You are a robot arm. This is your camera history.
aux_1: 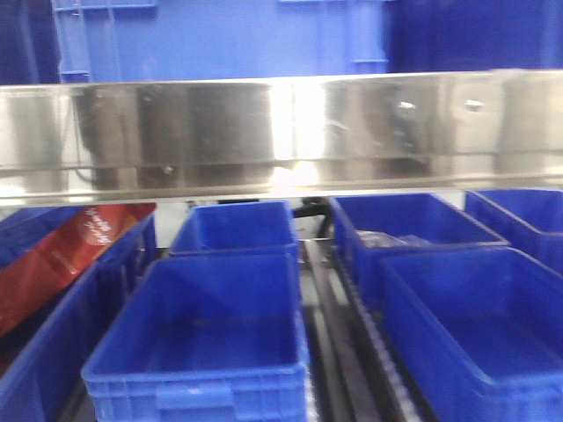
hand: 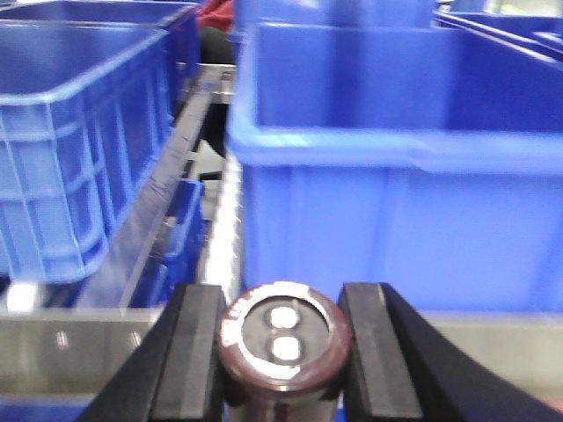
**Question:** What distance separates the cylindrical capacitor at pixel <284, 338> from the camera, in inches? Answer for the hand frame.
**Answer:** About 3.5 inches

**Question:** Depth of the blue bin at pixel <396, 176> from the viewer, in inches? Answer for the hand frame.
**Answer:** About 10.8 inches

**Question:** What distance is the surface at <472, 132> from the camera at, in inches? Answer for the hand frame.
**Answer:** About 24.1 inches

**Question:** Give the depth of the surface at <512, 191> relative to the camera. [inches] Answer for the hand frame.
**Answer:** About 11.5 inches

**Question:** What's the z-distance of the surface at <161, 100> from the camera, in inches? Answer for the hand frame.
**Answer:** About 24.5 inches

